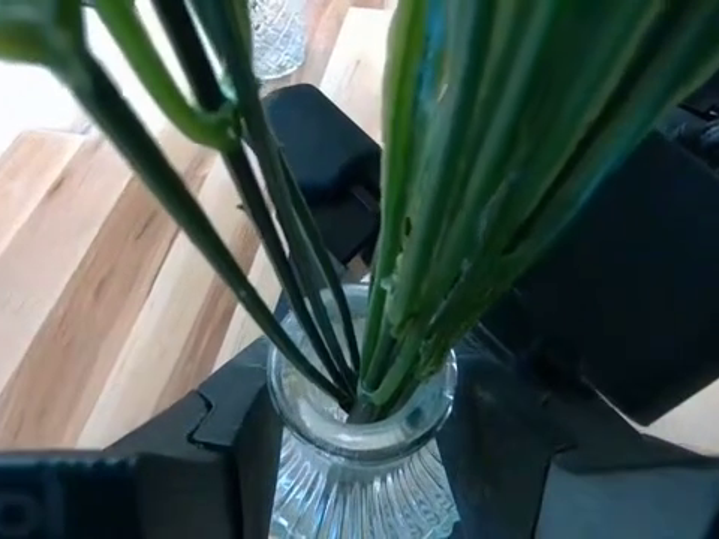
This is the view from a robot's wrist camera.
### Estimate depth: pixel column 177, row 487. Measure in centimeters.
5.0 centimeters.

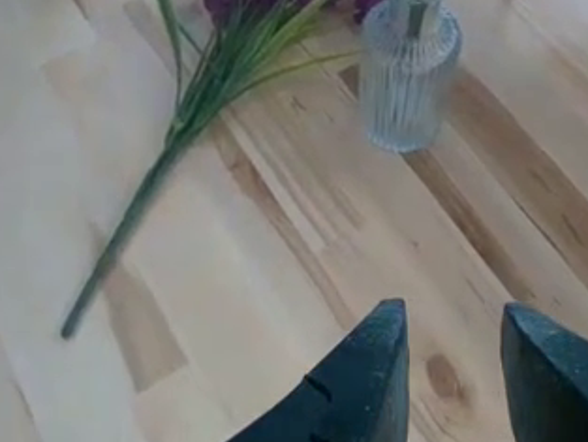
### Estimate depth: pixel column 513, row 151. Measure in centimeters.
40.7 centimeters.

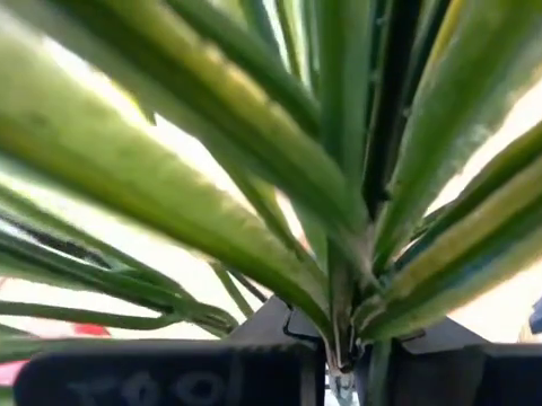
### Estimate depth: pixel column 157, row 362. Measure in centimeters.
3.6 centimeters.

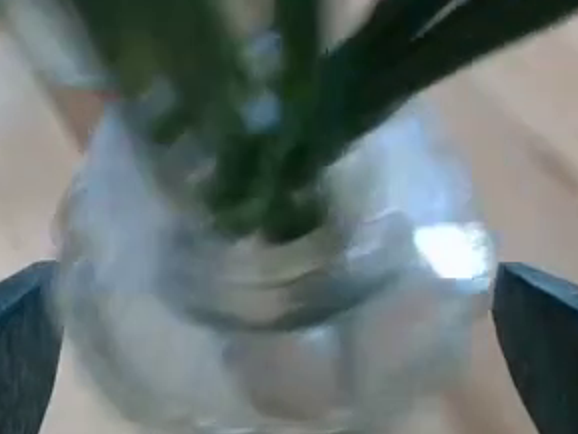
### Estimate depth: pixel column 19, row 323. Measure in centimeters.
8.5 centimeters.

